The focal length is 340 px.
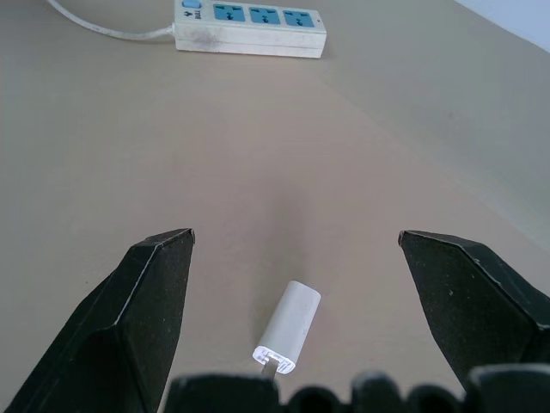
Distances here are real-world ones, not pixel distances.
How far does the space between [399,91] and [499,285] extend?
40.5 centimetres

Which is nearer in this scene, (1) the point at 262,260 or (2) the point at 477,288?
(2) the point at 477,288

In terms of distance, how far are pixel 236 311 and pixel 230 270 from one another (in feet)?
0.100

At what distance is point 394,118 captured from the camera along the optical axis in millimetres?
388

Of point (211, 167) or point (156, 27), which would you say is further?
point (156, 27)

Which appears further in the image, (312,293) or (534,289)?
(312,293)

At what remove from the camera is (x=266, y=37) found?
15.12 inches

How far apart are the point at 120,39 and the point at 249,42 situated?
14.1cm

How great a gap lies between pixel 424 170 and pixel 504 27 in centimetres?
37.0

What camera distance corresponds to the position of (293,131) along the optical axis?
0.345 meters

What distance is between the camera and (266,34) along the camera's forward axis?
38.1 centimetres

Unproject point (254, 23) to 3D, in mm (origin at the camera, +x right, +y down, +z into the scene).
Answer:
(-17, -200, 373)

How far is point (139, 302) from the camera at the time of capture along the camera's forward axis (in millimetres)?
64

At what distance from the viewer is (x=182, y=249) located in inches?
3.71

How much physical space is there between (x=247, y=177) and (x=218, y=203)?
38mm

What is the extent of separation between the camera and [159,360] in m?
0.072

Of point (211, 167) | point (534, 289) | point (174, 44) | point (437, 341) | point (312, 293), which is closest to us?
point (534, 289)

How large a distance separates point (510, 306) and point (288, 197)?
0.238 meters

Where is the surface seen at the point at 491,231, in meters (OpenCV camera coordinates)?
(0.211, 0.024, 0.320)

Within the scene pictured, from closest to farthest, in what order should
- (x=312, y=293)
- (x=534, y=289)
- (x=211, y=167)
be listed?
(x=534, y=289) → (x=312, y=293) → (x=211, y=167)

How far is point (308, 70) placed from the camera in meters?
0.407

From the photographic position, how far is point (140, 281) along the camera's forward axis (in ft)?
0.215

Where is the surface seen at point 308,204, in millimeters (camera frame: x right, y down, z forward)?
(33, -1, 296)
